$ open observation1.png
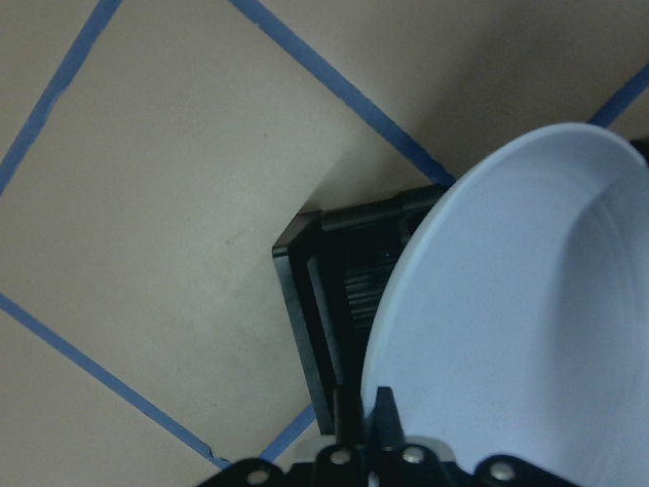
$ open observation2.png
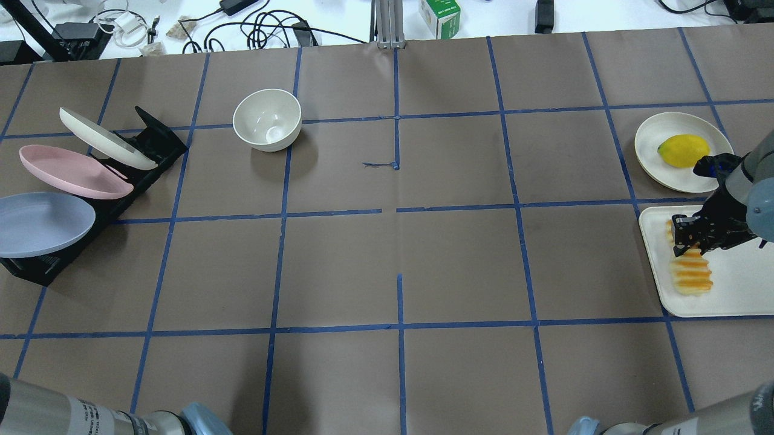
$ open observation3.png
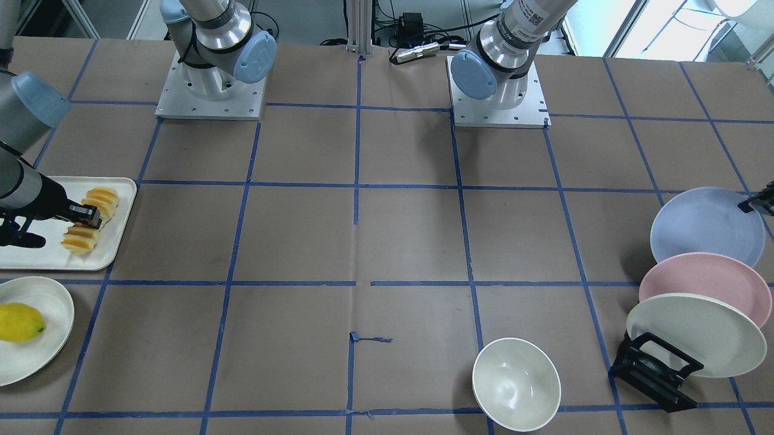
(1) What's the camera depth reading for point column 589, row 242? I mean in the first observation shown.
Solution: 22.1 centimeters
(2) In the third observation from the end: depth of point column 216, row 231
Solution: 27.2 centimeters
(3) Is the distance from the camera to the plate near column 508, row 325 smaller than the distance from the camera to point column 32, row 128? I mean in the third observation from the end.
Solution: yes
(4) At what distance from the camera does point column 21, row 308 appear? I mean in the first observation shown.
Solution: 29.5 centimeters
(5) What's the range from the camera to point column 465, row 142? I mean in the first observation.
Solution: 24.8 centimeters
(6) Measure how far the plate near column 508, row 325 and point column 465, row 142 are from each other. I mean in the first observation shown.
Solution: 9.7 centimeters
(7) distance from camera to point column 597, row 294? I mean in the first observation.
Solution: 22.8 centimeters
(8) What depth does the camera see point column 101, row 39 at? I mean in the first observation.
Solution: 24.9 centimeters
